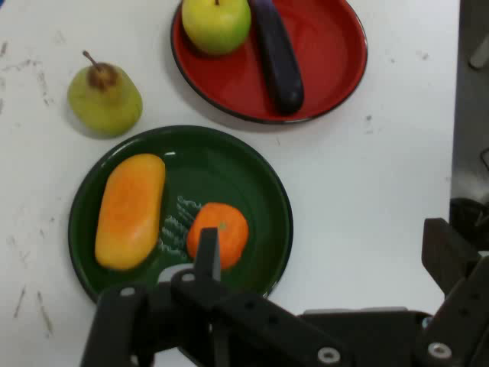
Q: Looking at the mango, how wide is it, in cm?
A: approximately 5.6 cm
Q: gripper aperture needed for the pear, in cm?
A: approximately 7.7 cm
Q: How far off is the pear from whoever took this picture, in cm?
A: approximately 45.7 cm
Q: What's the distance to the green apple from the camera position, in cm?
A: approximately 53.2 cm
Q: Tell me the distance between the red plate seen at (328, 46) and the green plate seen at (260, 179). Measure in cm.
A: approximately 22.2 cm
